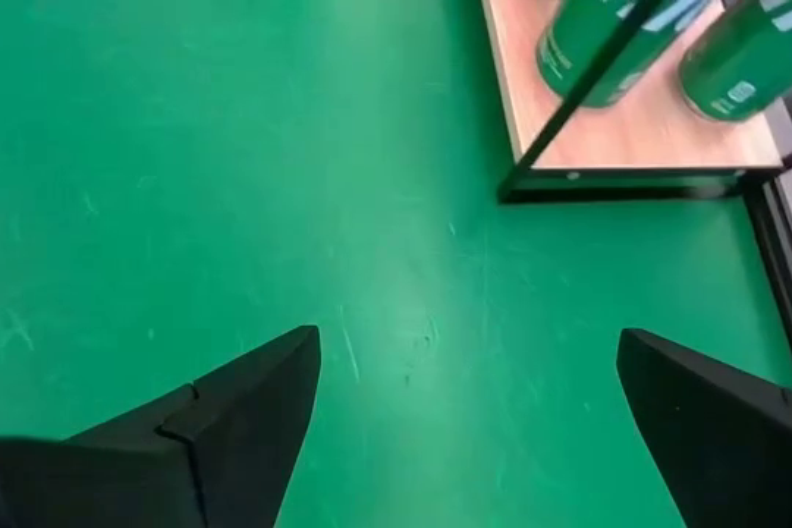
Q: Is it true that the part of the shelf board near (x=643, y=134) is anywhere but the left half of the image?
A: Yes
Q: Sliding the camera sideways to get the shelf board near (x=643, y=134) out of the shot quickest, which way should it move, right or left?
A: Left
